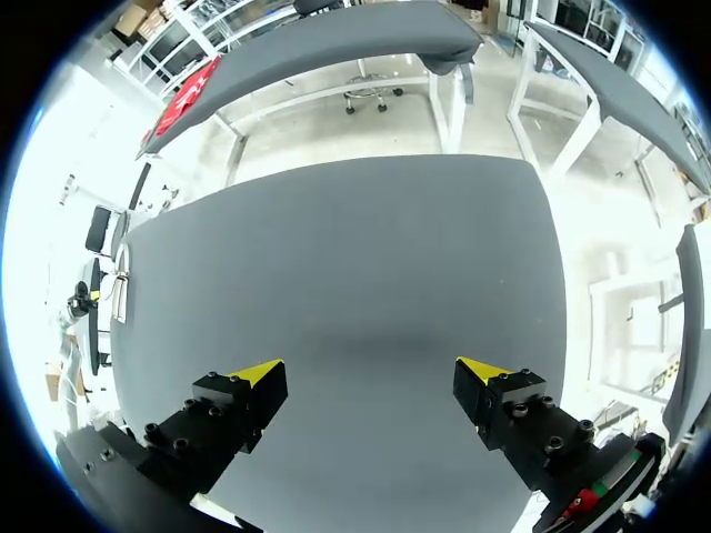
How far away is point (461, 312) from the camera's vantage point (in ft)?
0.798

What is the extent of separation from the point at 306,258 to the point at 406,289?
132 mm

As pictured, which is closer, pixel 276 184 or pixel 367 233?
pixel 367 233

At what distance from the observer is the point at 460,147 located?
1071mm

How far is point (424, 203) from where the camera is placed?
0.904 ft

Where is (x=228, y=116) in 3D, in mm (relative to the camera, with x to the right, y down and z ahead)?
(-1453, -1652, 1675)

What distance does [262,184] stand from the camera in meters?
0.335

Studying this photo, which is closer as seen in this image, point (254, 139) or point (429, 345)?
point (429, 345)

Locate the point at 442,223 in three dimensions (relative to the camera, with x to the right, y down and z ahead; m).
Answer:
(0.088, -0.062, 0.266)

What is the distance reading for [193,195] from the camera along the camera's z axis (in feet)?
4.907

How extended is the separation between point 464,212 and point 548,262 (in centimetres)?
12.6

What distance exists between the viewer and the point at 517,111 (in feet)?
3.118

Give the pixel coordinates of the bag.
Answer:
(121, 298)

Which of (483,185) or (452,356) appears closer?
(452,356)

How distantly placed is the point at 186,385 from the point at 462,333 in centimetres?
46.9

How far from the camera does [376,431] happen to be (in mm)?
235

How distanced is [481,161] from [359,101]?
1.485 meters

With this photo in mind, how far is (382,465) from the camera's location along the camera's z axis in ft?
0.729
